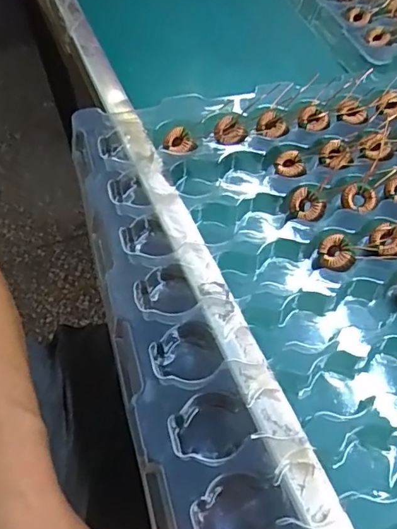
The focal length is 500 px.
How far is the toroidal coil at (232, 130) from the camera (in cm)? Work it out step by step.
Edges: (212, 131), (247, 131)
Physical size: about 2.4 cm
Size in pixels = 247 - 212 = 35 px
Depth = focal length * physical size / size in pixels = 500 * 2.4 / 35 = 34.3 cm
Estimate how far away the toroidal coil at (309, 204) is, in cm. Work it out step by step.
Edges: (287, 204), (326, 204)
Physical size: about 2.4 cm
Size in pixels = 326 - 287 = 39 px
Depth = focal length * physical size / size in pixels = 500 * 2.4 / 39 = 30.8 cm
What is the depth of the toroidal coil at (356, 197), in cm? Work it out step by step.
Edges: (340, 198), (377, 198)
Physical size: about 2.4 cm
Size in pixels = 377 - 340 = 37 px
Depth = focal length * physical size / size in pixels = 500 * 2.4 / 37 = 32.4 cm
